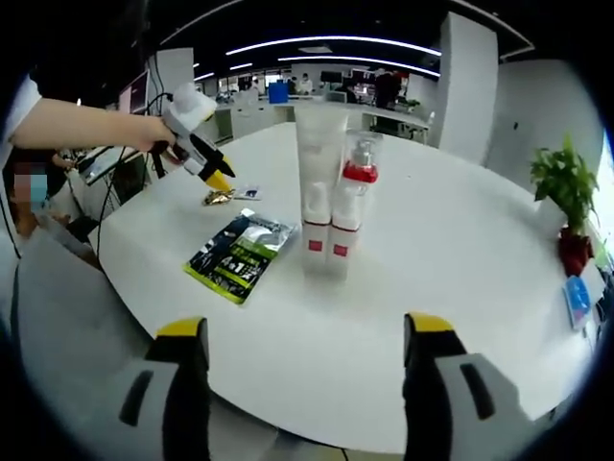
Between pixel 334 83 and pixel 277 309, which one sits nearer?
pixel 277 309

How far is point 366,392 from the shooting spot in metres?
0.135

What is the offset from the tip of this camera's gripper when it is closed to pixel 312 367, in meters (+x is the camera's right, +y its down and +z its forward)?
(-0.005, 0.075, 0.032)

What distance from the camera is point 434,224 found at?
0.334 m

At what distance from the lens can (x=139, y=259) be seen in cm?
25.5

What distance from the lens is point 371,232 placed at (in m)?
0.314

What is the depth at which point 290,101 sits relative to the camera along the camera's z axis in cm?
264.5

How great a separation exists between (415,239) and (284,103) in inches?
111.65

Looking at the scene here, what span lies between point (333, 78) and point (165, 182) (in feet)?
16.540

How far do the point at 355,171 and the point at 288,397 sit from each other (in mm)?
230

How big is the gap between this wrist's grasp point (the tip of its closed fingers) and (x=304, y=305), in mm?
94

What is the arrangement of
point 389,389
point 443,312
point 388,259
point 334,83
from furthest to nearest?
point 334,83, point 388,259, point 443,312, point 389,389

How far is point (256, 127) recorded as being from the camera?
8.462ft

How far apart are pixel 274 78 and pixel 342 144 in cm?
566.7

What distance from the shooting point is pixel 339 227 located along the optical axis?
0.197m

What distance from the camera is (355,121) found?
2041mm

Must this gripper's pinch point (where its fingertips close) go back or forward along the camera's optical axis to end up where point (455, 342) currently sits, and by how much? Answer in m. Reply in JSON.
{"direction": "back", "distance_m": 0.064}

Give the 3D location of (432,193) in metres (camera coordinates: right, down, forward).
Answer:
(0.320, -0.092, 0.431)

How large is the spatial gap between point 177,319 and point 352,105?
3254mm

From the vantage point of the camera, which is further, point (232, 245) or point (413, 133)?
point (413, 133)

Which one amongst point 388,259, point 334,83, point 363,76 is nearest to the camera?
point 388,259

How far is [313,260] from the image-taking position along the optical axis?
0.237 metres

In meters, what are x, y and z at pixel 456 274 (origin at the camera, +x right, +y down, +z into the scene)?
(0.230, 0.068, 0.239)

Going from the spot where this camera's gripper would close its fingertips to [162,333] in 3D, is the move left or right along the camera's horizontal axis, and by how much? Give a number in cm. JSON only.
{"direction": "left", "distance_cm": 8.4}

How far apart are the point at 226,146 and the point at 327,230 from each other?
2.302 feet

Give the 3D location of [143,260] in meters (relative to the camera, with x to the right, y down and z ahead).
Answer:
(-0.270, 0.052, 0.254)
